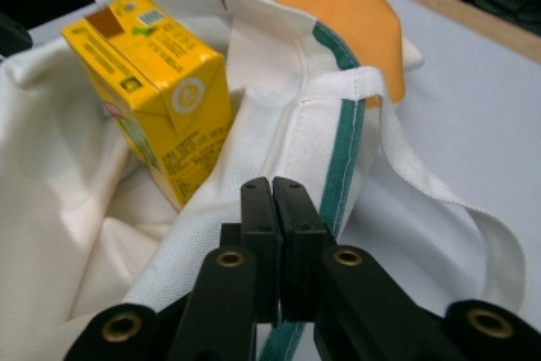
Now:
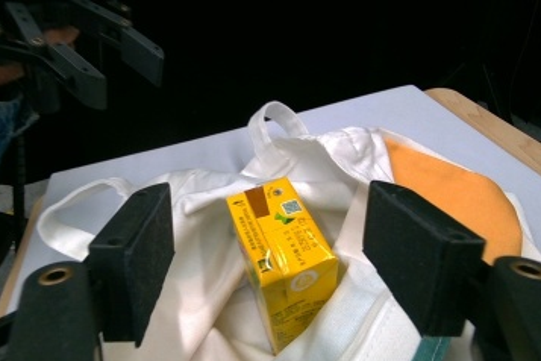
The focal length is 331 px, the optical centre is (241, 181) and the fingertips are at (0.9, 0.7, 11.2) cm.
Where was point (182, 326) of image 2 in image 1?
[68, 226]
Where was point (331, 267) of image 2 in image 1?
[217, 71]
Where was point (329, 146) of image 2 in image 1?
out of view
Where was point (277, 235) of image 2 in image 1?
[140, 49]
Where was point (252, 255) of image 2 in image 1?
[111, 79]
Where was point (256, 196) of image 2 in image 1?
[102, 18]
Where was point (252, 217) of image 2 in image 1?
[101, 41]
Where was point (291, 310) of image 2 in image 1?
[186, 148]
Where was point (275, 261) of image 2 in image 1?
[143, 77]
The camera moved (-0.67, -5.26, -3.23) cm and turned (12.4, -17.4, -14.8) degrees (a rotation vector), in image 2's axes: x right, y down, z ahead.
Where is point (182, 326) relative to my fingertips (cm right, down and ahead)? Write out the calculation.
Same point in image 1: (68, 226)
Lens distortion: small
Without the rotation = (68, 226) rotated by (-12.4, 17.4, 14.8) degrees = (163, 262)
Parallax in y = 262 − 326 = -64 px
Pixels from centre = 262 − 181 = 81 px
Depth = (focal length × move down − pixels from centre × move ahead) ÷ parallax = (331 × (-5.26) − 81 × (-3.23)) ÷ (-64) = (-1741.06 − (-261.63)) ÷ (-64) = -1479.43 ÷ (-64) = 23.1 cm
Right of the camera = (x − centre x) × depth ÷ focal length = (182 − 241) × 23.1 ÷ 331 = -4.1 cm
Down from the camera = (y − centre y) × depth ÷ focal length = (326 − 181) × 23.1 ÷ 331 = 10.1 cm
From the fingertips = (right, down, depth) − fingertips = (-4.1, 10.1, 23.1) − (0.9, 0.7, 11.2) = (-5.0, 9.4, 11.9) cm
Would the fingertips close on that exact spot? no
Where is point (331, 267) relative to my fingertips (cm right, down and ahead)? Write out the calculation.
Same point in image 1: (217, 71)
Lens distortion: small
Without the rotation = (217, 71) rotated by (-12.4, 17.4, 14.8) degrees = (337, 154)
Parallax in y = 154 − 267 = -113 px
Pixels from centre = 154 − 181 = -27 px
Depth = (focal length × move down − pixels from centre × move ahead) ÷ parallax = (331 × (-5.26) − (-27) × (-3.23)) ÷ (-113) = (-1741.06 − 87.21) ÷ (-113) = -1828.27 ÷ (-113) = 16.2 cm
Right of the camera = (x − centre x) × depth ÷ focal length = (331 − 241) × 16.2 ÷ 331 = 4.4 cm
Down from the camera = (y − centre y) × depth ÷ focal length = (267 − 181) × 16.2 ÷ 331 = 4.2 cm
From the fingertips = (right, down, depth) − fingertips = (4.4, 4.2, 16.2) − (0.9, 0.7, 11.2) = (3.5, 3.5, 5.0) cm
Would the fingertips close on that exact spot? no
